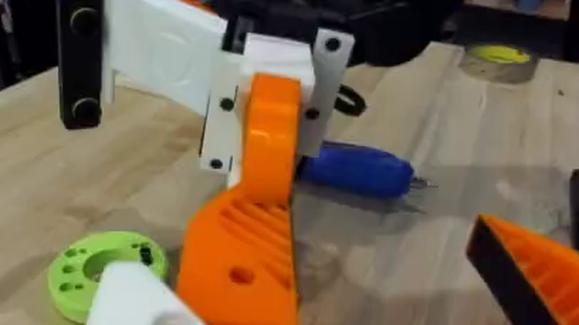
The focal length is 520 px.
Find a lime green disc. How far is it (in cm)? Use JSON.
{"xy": [108, 247], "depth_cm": 40.8}
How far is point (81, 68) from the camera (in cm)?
34.3
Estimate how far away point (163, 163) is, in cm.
55.5
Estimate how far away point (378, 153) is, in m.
0.486
